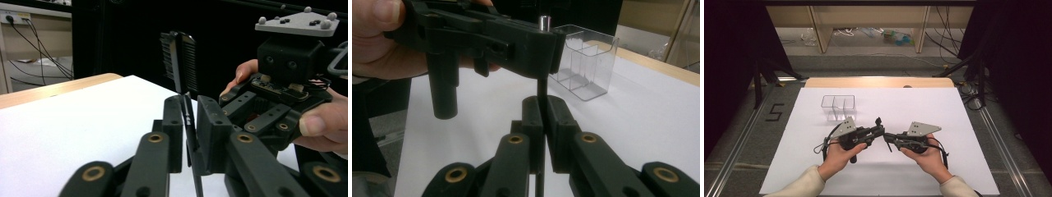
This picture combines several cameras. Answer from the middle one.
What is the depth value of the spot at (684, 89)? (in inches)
The spot at (684, 89) sits about 12.6 inches away.
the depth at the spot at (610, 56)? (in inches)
That's 11.3 inches.
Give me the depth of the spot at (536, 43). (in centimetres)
8.4 centimetres.
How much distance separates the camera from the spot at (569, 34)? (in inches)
12.9 inches or so.
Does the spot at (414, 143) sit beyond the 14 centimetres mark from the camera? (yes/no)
Yes.
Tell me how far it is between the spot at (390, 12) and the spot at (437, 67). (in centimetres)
roughly 5.7 centimetres
